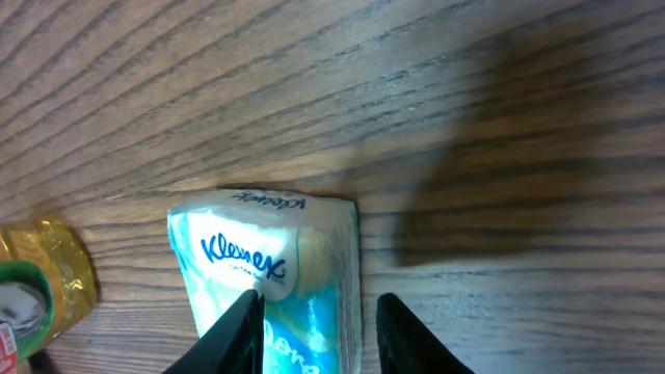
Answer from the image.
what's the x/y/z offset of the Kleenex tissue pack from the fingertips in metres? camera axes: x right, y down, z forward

(-0.017, -0.020, -0.004)

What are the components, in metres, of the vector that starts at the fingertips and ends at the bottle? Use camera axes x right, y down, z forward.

(-0.123, 0.014, 0.052)

